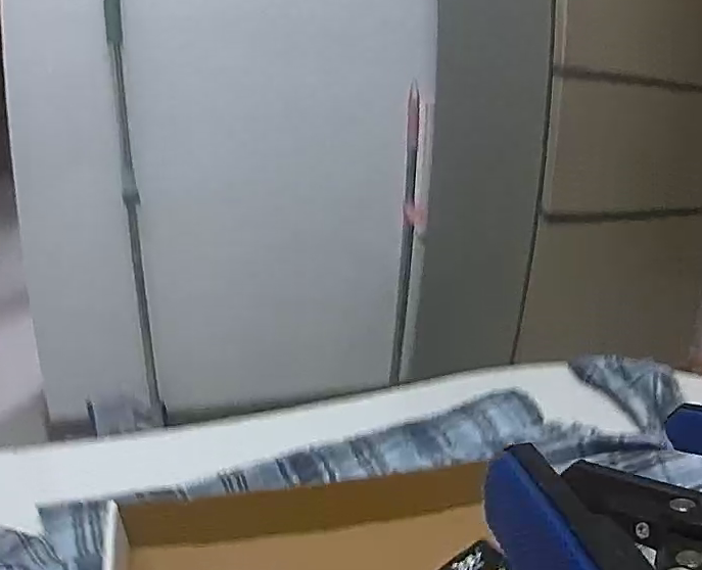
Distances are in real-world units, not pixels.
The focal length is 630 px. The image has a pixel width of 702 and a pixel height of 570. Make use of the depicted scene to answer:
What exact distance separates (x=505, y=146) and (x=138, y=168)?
2.488 ft

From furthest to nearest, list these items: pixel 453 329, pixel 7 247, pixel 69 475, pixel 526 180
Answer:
pixel 7 247, pixel 453 329, pixel 526 180, pixel 69 475

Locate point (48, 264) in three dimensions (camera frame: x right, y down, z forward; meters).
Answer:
(-0.670, -0.045, 1.285)

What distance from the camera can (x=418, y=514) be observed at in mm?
379

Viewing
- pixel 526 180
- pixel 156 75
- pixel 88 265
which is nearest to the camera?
pixel 526 180

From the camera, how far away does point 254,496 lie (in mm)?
335

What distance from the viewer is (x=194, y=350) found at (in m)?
1.482

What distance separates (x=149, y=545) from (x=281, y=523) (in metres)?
0.078

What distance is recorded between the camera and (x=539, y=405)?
52.0 cm

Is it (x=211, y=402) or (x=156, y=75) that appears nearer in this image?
(x=156, y=75)

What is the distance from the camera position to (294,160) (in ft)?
4.544

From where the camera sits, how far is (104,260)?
4.354ft

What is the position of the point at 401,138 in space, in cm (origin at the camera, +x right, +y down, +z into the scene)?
(12.4, -34.1, 145.1)

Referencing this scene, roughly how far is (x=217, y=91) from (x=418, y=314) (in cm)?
77.5

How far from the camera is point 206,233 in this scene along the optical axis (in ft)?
4.521

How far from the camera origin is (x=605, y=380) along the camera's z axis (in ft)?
1.769

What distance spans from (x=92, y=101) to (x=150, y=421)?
2.599ft

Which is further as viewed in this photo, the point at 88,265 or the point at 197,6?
the point at 88,265

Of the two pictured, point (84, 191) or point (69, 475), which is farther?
point (84, 191)

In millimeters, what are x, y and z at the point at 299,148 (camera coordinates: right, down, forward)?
(-110, -303, 1378)

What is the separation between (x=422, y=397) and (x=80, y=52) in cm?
103.4

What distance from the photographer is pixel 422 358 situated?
5.443ft
